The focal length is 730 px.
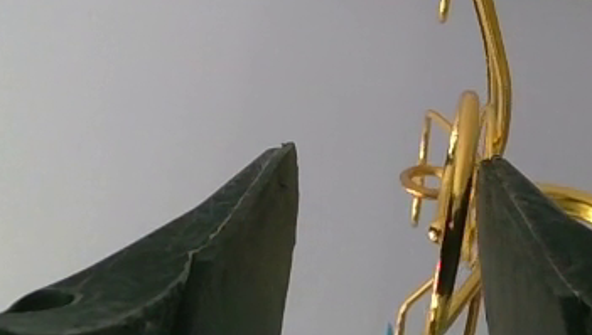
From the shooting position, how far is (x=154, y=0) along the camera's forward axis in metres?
0.630

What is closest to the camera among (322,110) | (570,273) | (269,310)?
(570,273)

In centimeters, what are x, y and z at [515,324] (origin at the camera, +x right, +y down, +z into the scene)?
(2.9, 2.1, 9.7)

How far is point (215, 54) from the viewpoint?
2.041ft

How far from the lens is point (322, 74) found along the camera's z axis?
2.005 ft

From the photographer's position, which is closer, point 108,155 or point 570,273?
point 570,273

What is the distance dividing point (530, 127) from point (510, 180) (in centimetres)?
49.3

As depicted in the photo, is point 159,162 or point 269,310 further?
point 159,162

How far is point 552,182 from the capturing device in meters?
0.584

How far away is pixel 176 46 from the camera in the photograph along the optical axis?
62.7 centimetres

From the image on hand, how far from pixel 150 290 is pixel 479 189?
68mm

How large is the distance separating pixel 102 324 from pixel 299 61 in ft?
1.828

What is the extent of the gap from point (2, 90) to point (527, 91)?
0.439 m

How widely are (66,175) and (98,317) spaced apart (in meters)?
0.585

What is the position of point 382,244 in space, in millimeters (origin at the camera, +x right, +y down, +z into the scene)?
(71, 62, 599)

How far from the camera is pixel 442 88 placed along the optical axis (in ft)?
1.964

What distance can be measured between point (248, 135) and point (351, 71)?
0.329ft

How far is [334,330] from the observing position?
0.600 m

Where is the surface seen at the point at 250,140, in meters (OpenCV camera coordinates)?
(-0.036, -0.024, 0.615)

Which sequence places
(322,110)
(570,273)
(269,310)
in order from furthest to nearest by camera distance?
(322,110) > (269,310) > (570,273)

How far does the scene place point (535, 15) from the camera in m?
0.592

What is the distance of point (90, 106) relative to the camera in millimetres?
632

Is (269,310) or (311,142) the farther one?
(311,142)
